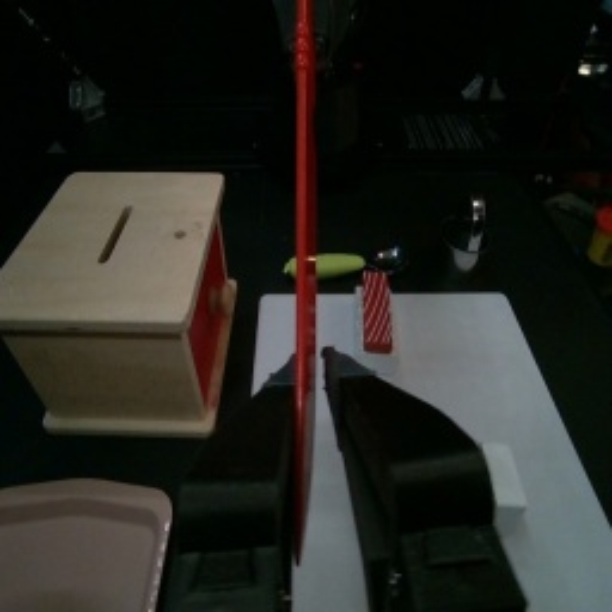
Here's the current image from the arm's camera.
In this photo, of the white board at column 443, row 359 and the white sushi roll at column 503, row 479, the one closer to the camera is the white sushi roll.
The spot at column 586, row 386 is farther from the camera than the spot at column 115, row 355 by 8.0 cm.
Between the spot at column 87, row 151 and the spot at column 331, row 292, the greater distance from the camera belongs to the spot at column 87, row 151.
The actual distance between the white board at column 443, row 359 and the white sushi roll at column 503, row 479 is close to 12.2 cm.
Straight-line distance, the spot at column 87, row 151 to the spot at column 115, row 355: 44.0 cm.
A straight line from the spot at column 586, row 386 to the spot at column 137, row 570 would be 39.9 cm long.
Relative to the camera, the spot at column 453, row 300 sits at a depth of 40.9 cm.
